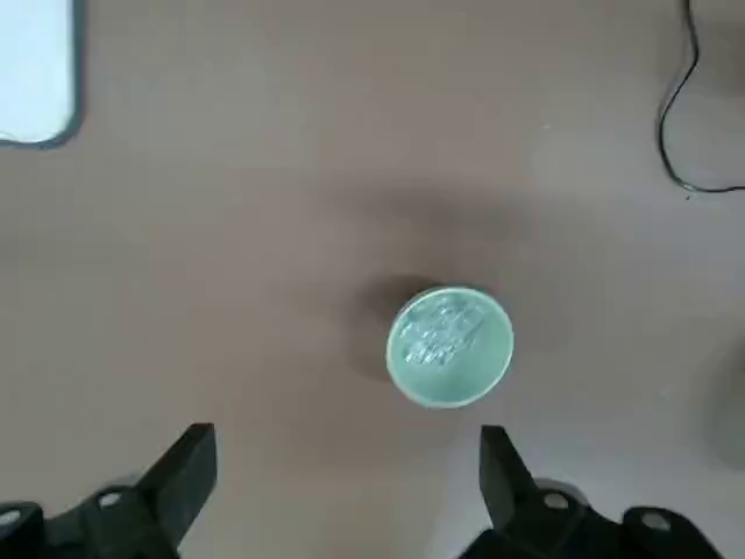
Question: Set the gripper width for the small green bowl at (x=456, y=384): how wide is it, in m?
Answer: 0.119 meters

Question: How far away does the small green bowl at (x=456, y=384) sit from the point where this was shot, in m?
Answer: 0.444 meters

